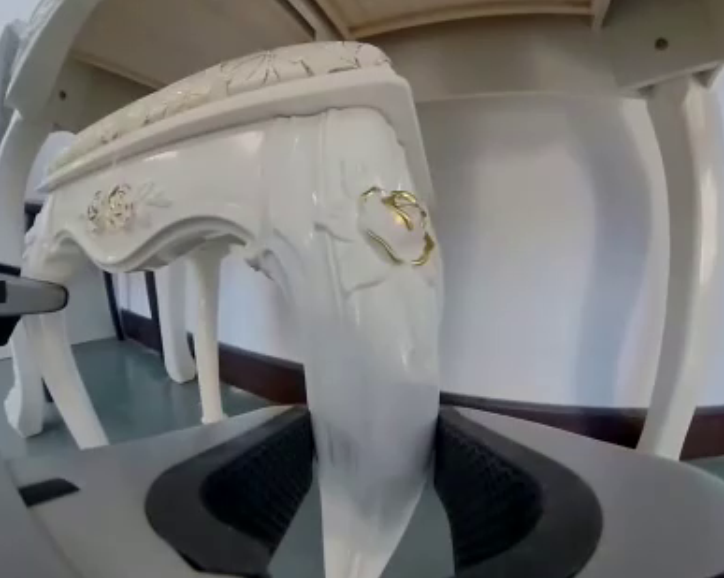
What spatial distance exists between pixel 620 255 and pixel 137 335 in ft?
4.071

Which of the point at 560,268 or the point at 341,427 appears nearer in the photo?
the point at 341,427

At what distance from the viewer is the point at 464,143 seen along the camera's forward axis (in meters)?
0.376

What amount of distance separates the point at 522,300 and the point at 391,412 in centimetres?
35.4

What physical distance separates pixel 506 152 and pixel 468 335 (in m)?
0.279

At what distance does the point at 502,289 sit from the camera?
38.1cm

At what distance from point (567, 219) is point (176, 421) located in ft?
2.460

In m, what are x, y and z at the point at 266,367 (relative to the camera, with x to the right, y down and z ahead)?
(-0.195, 0.161, 0.562)

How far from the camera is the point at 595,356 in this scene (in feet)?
1.091

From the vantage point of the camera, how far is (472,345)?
0.406 metres

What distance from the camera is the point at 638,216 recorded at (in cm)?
28.7

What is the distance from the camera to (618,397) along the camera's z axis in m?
0.319

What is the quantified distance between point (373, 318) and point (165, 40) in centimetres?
48.5

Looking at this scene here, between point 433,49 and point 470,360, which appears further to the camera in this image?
point 470,360

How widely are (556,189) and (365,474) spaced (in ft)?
1.366

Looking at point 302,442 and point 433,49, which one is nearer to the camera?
point 302,442

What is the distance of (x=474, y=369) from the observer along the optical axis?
1.337 feet

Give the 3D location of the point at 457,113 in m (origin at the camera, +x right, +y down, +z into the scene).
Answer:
(0.144, -0.268, 0.371)

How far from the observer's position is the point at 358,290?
0.090 m

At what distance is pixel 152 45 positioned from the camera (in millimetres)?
273

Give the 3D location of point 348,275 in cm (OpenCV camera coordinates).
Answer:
(-0.4, -0.4, 9.0)

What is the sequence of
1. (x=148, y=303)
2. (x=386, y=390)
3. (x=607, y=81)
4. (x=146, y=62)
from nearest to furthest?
(x=386, y=390), (x=607, y=81), (x=146, y=62), (x=148, y=303)

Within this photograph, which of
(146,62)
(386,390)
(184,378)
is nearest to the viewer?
(386,390)
